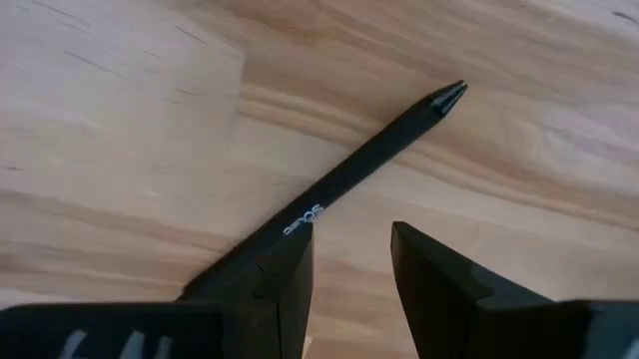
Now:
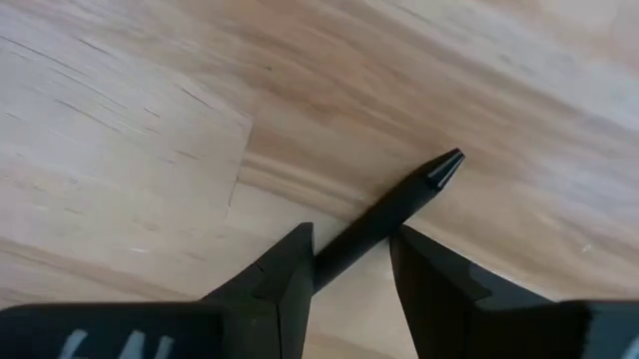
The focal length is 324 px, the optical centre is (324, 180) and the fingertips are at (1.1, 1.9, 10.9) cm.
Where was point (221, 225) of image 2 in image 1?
[226, 161]
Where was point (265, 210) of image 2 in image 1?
[268, 142]
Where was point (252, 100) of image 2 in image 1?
[242, 31]
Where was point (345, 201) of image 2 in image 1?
[349, 127]
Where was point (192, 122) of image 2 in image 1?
[189, 59]
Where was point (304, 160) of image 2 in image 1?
[301, 88]
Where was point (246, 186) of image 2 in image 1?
[246, 119]
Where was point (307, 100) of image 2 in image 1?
[294, 26]
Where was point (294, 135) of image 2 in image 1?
[288, 63]
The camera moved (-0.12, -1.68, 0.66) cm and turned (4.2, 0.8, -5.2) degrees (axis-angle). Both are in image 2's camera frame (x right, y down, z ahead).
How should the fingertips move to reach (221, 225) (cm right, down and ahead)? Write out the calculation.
Match in image 1: (226, 161)
Lens distortion: small
Without the rotation = (226, 161) rotated by (-4.2, -0.8, 5.2) degrees = (222, 176)
Disparity in y = 176 - 225 = -49 px
Pixels from centre = 176 - 180 = -4 px
Depth = (focal length * move down - pixels from centre * move ahead) / disparity = (324 * (-1.68) - (-4) * 0.66) / (-49) = (-544.32 - (-2.64)) / (-49) = -541.68 / (-49) = 11.1 cm
Right of the camera = (x - centre x) * depth / focal length = (221 - 324) * 11.1 / 324 = -3.5 cm
Down from the camera = (y - centre y) * depth / focal length = (225 - 180) * 11.1 / 324 = 1.5 cm
Offset = (right, down, depth) - fingertips = (-3.5, 1.5, 11.1) - (1.1, 1.9, 10.9) = (-4.6, -0.4, 0.2) cm
Would closing now pinch that exact spot? maybe
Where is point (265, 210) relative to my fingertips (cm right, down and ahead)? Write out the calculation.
Match in image 1: (268, 142)
Lens distortion: small
Without the rotation = (268, 142) rotated by (-4.2, -0.8, 5.2) degrees = (266, 161)
Disparity in y = 161 - 210 = -49 px
Pixels from centre = 161 - 180 = -19 px
Depth = (focal length * move down - pixels from centre * move ahead) / disparity = (324 * (-1.68) - (-19) * 0.66) / (-49) = (-544.32 - (-12.54)) / (-49) = -531.78 / (-49) = 10.9 cm
Right of the camera = (x - centre x) * depth / focal length = (265 - 324) * 10.9 / 324 = -2.0 cm
Down from the camera = (y - centre y) * depth / focal length = (210 - 180) * 10.9 / 324 = 1.0 cm
Offset = (right, down, depth) - fingertips = (-2.0, 1.0, 10.9) - (1.1, 1.9, 10.9) = (-3.1, -0.9, 0.0) cm
Would closing now pinch that exact spot? maybe
